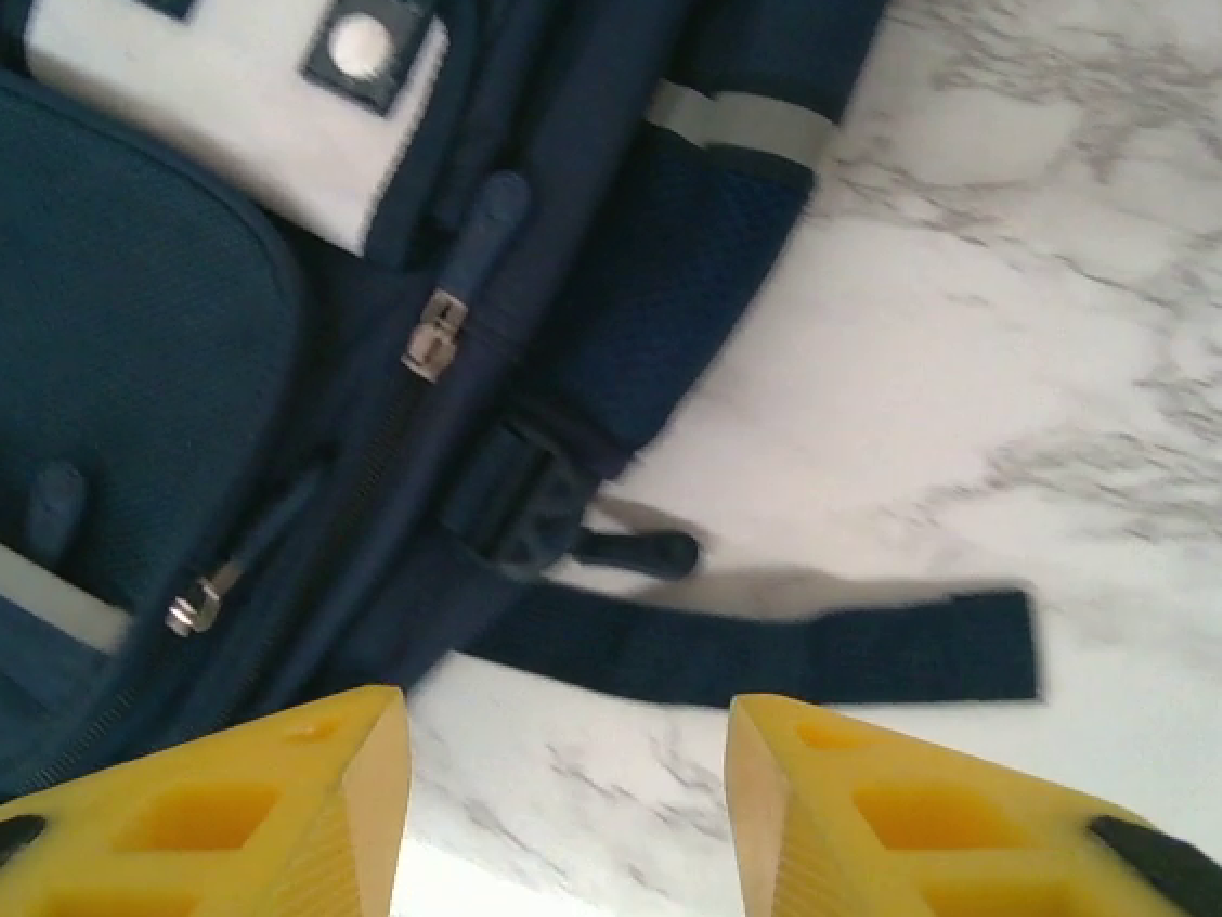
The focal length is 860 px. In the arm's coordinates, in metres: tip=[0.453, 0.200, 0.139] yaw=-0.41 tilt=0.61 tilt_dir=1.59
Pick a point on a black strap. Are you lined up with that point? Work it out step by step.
Black strap: at (737, 647)
Where the gripper would land, going straight down: (710, 593)
Offset right in the picture: about 0.007 m
Offset up in the picture: about -0.012 m
Picture right, in the arm's axes = (cos(yaw), sin(yaw)) = (cos(-0.41), sin(-0.41)) = (0.917, -0.399)
Picture up, in the arm's axes = (-sin(yaw), cos(yaw)) = (0.399, 0.917)
Move = offset right * picture right + offset up * picture up = 0.007 * (0.917, -0.399) + (-0.012) * (0.399, 0.917) = (0.002, -0.014) m
New position = tip + move = (0.453, 0.200) + (0.002, -0.014) = (0.455, 0.186) m
Distance to move = sqrt(0.002^2 + (-0.014)^2) = 0.014 m
Lined up (within 0.02 m)? 0.014 < 0.02, so yes
